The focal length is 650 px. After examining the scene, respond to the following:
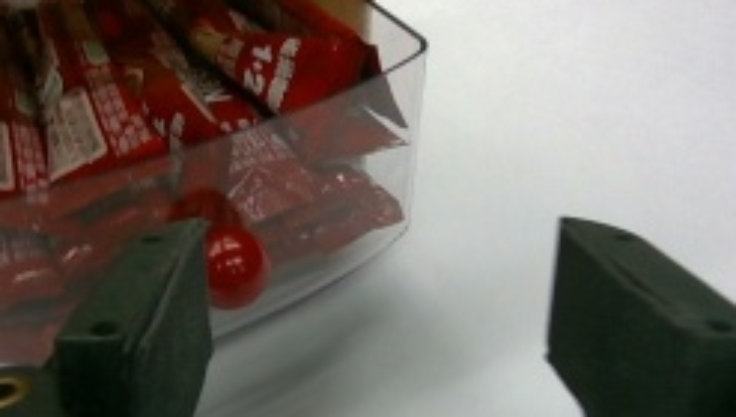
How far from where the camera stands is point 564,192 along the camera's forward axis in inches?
9.42

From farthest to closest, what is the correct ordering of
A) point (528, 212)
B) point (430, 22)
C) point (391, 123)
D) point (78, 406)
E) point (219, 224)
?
point (430, 22), point (528, 212), point (391, 123), point (219, 224), point (78, 406)

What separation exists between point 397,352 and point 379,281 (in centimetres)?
2.7

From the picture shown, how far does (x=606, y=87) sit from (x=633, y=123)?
0.027 metres

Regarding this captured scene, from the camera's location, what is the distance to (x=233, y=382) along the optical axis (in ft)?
0.580

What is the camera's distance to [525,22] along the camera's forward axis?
33.6 centimetres

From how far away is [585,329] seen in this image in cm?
9.1

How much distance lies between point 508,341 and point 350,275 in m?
0.052

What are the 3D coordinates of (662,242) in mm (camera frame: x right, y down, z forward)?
(98, 12, 222)

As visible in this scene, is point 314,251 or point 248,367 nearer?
point 314,251

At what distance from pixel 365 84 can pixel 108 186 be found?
6.0 cm

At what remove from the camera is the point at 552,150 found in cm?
25.7

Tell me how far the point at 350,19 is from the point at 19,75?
8.8cm

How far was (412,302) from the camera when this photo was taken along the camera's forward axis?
0.654 ft

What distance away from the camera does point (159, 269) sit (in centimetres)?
8.1

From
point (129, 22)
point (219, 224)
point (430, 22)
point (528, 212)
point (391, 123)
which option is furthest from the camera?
point (430, 22)

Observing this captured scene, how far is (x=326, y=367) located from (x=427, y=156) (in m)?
0.103

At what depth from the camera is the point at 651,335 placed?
7.7 centimetres

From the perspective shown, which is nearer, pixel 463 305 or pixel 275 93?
pixel 275 93

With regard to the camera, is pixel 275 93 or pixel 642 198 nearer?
pixel 275 93

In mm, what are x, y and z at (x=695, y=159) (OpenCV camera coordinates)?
(126, -19, 256)

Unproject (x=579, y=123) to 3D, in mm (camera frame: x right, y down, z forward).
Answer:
(86, -35, 271)

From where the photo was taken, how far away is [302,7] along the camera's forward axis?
0.565 feet
